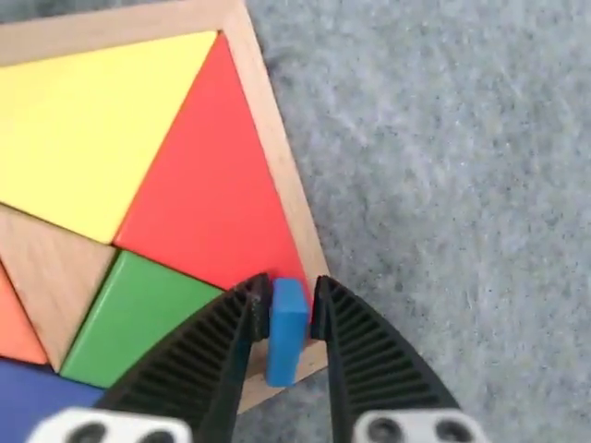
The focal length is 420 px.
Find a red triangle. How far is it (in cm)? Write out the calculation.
Pixel: (206, 217)
Endpoints: (133, 202), (264, 158)
Size in pixels = sqrt((264 - 133)^2 + (202 - 158)^2) = 138 px
Real size: about 4.3 cm
Depth = focal length * real size / size in pixels = 420 * 4.3 / 138 = 13.1 cm
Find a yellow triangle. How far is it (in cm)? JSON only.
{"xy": [87, 117], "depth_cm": 11.6}
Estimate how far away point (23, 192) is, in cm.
10.9
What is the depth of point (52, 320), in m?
0.111
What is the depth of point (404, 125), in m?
0.168
